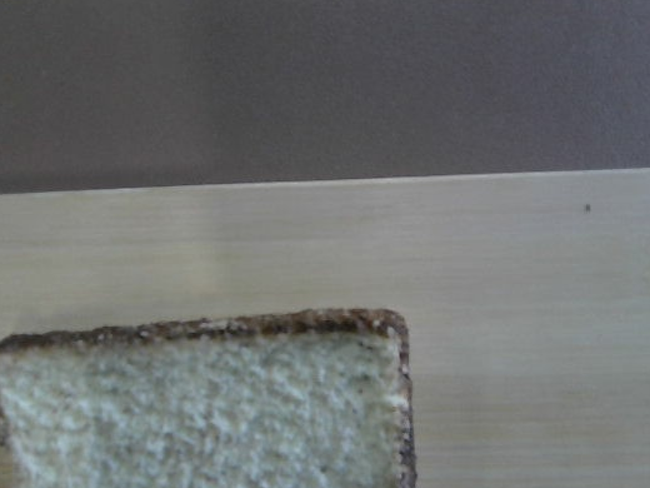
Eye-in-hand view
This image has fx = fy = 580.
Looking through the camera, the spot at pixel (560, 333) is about 153 mm away.
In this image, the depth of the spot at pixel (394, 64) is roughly 172 mm.
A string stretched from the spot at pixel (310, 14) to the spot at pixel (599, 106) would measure 89 mm.
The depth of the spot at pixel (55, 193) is 171 mm.
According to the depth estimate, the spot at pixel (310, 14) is 175 mm from the camera.
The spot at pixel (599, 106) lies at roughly 165 mm from the camera.
